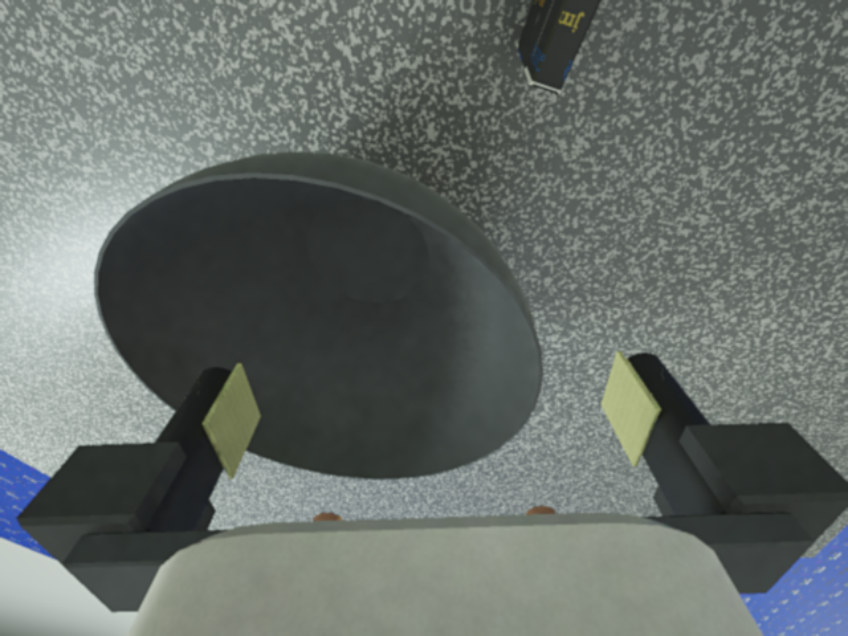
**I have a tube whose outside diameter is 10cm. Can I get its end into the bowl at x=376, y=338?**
yes

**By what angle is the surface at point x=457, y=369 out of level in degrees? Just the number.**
60

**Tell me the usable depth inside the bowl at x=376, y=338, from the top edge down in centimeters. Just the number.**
9

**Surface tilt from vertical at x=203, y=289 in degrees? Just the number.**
29

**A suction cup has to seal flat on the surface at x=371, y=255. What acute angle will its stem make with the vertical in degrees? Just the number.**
0

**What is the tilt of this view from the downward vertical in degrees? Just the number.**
43

